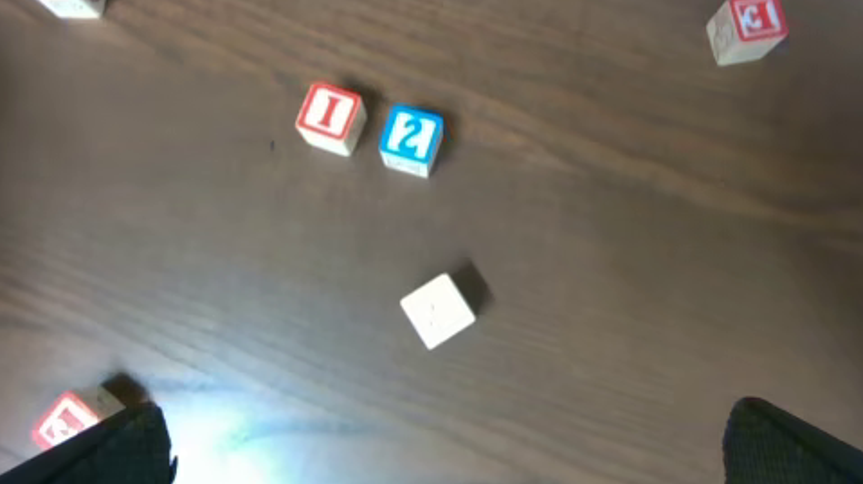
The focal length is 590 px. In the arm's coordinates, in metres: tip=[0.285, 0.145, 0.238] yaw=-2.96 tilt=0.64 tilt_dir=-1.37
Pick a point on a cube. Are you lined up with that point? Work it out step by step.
Cube: at (744, 26)
Where the gripper would land if lowered straight down: (447, 383)
Offset right in the image ≈ 0.174 m
Offset up in the image ≈ 0.206 m
Image right, in the arm's axes = (cos(yaw), sin(yaw)) = (cos(-2.96), sin(-2.96)) = (-0.984, -0.181)
Image up, in the arm's axes = (-sin(yaw), cos(yaw)) = (0.181, -0.984)
Move = offset right × image right + offset up × image up = 0.174 × (-0.984, -0.181) + 0.206 × (0.181, -0.984) = (-0.134, -0.234) m
New position = tip + move = (0.285, 0.145) + (-0.134, -0.234) = (0.151, -0.089) m
Distance to move = √((-0.134)² + (-0.234)²) = 0.270 m
Lined up (within 0.02 m)? 0.270 ≥ 0.02, so no
